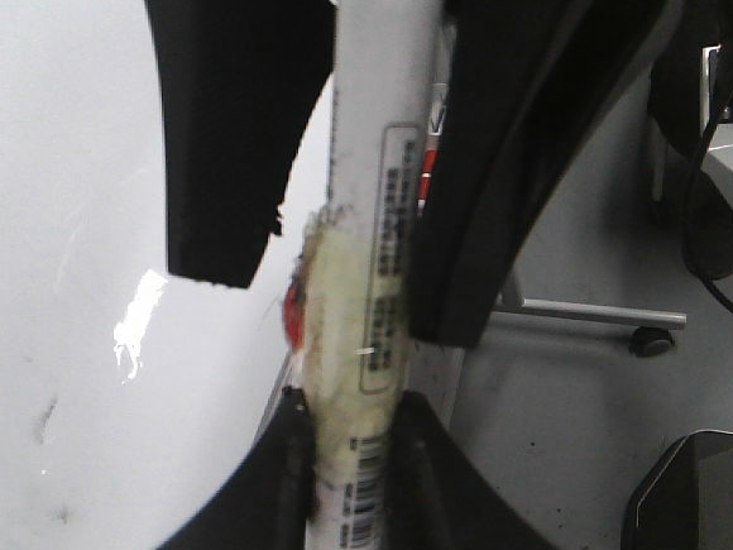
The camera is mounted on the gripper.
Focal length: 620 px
Seen from the camera, the point at (260, 67) lies further off than the white marker near (379, 171) by about 25 mm.
From the lens, the board near (51, 233) is about 297 mm away.
Between the point at (580, 146) and the point at (679, 500), the object deeper in the scene is the point at (679, 500).
Along the camera's viewing axis, the point at (579, 403) is 1100 mm out.
Of the point at (118, 273) and the point at (660, 316), the camera is closer to the point at (118, 273).
The camera is separated from the point at (617, 43) by 82 mm.
